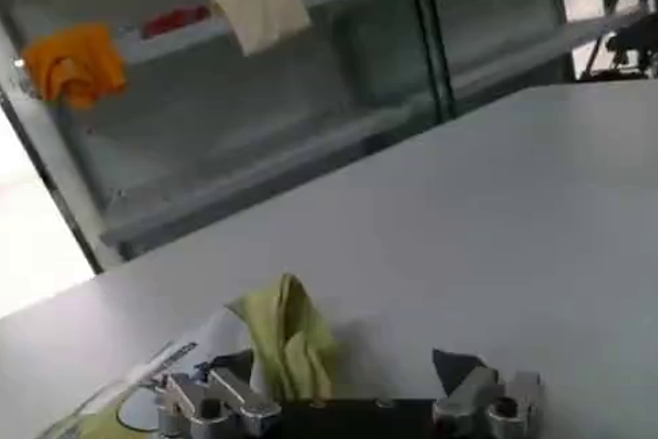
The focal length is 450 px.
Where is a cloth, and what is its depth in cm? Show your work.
Position in the image: (73, 61)
Edge pixels: (37, 85), (115, 51)
Size in the image = √((115 - 37)² + (85 - 51)²) = 85 px
Physical size ≈ 18.1 cm
Distance = focal length · physical size / size in the image = 450 · 18.1 / 85 = 95.8 cm
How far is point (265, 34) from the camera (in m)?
1.092
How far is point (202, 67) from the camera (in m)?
1.395
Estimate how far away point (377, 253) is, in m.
0.390
